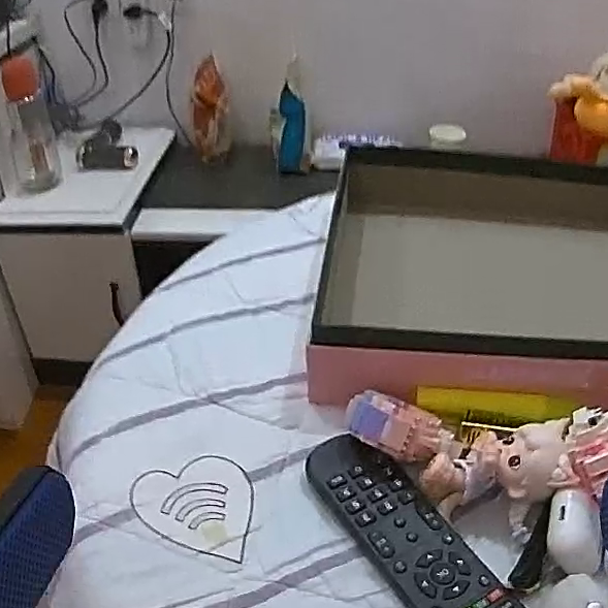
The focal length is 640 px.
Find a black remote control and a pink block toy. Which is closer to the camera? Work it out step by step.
Black remote control: pixel (417, 557), depth ≈ 28.1 cm
Pink block toy: pixel (394, 423), depth ≈ 31.4 cm
Depths: 28.1 < 31.4
Answer: black remote control
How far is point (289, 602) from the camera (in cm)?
27.2
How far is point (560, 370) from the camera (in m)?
0.345
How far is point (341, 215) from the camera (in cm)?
47.5
